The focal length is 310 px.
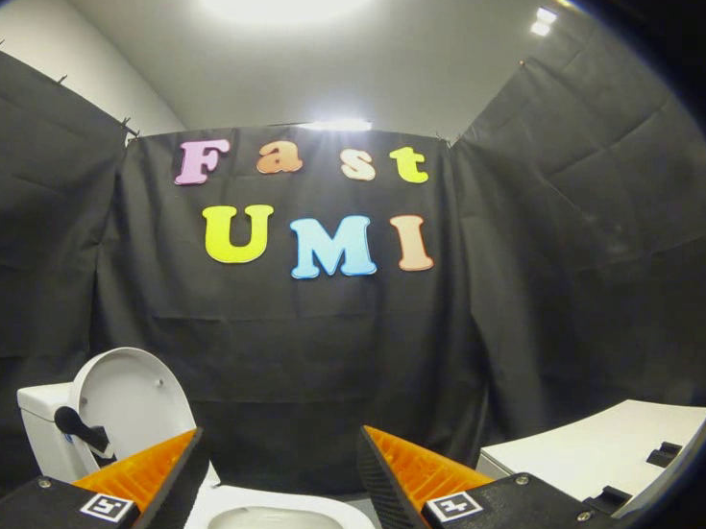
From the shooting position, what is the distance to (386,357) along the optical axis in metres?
1.290

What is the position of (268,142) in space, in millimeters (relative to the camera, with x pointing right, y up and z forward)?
(-450, 826, 1622)

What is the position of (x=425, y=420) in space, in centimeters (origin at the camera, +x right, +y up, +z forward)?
(36.9, -79.9, 122.4)

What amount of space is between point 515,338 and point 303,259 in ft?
3.226

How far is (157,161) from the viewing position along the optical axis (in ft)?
4.680

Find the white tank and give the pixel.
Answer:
(43,423)

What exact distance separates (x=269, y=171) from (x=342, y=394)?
1319 millimetres

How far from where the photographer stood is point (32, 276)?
0.721m

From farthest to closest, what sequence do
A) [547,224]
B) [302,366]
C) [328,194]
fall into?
1. [328,194]
2. [302,366]
3. [547,224]

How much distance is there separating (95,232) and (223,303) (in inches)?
32.68

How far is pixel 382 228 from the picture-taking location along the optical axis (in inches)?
58.08

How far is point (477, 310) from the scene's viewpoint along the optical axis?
3.976 ft

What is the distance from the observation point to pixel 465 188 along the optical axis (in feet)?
4.986

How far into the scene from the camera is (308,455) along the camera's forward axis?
1.103m

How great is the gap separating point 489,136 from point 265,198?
1.217m

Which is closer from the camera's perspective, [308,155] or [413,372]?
[413,372]

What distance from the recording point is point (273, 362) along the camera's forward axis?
1213 millimetres

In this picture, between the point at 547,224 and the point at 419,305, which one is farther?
the point at 419,305
